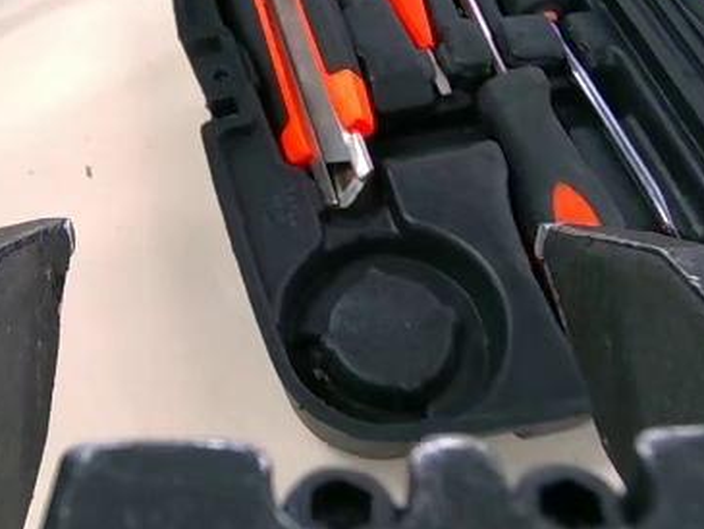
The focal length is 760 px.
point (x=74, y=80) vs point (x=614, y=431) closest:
Point (x=614, y=431).
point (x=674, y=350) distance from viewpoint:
7.9 cm.
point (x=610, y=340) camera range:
9.1 cm.
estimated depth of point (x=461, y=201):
22.0 cm.
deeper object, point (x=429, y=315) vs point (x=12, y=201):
Point (x=12, y=201).
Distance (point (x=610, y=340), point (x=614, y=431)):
1.0 cm.
